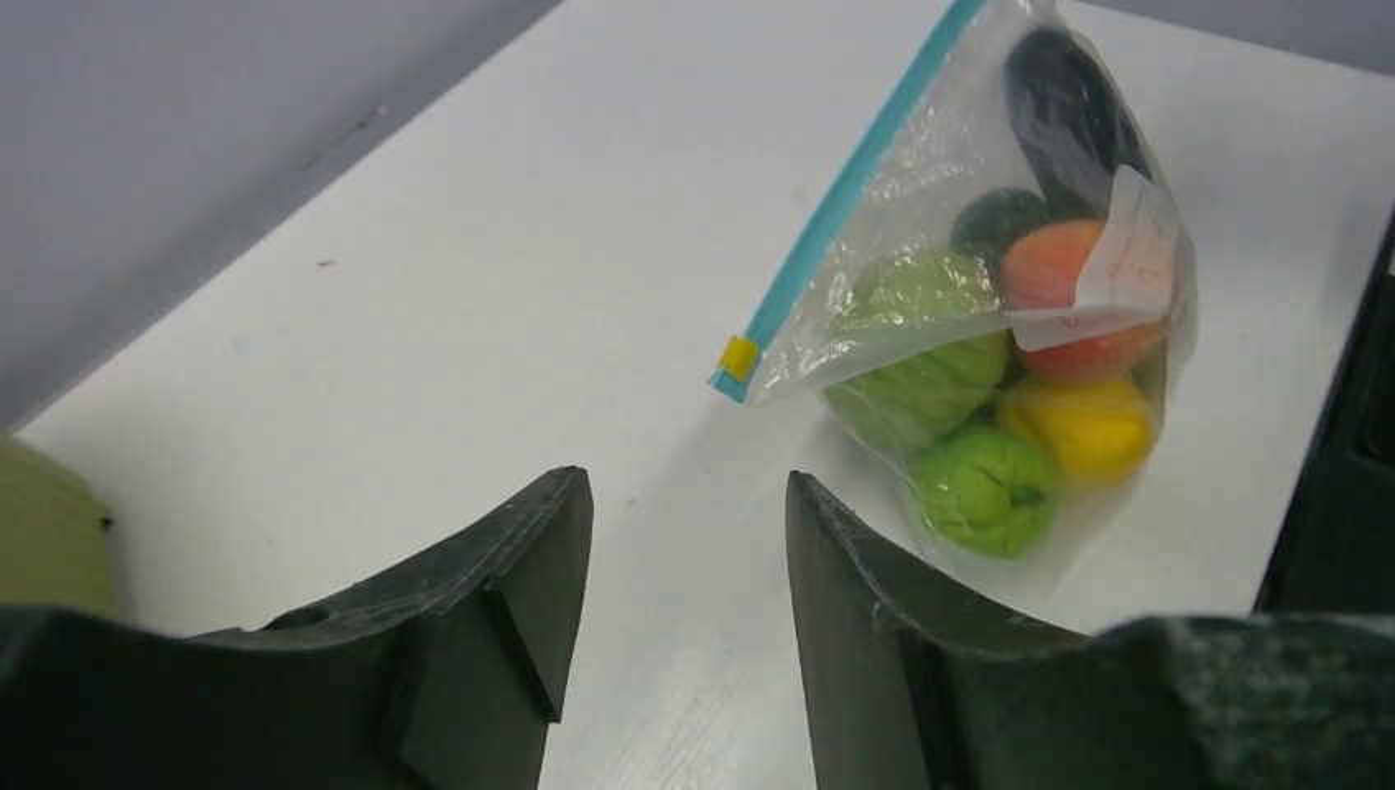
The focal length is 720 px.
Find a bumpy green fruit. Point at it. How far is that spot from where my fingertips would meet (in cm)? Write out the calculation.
Where the fingertips would meet: at (684, 482), depth ≈ 14.9 cm
Bumpy green fruit: at (986, 481), depth ≈ 32.9 cm
Ahead = object depth - fingertip depth = 32.9 - 14.9 = 18.0 cm
Right of the fingertips ≈ 13.3 cm
Down from the fingertips ≈ 1.9 cm
Total distance = √(ahead² + right² + down²) = √(18.0² + 13.3² + 1.9²) = 22.5 cm
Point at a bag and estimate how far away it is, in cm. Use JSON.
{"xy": [976, 311], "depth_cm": 28.8}
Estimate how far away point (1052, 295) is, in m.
0.294
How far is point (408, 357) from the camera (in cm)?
49.0
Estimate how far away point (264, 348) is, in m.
0.508
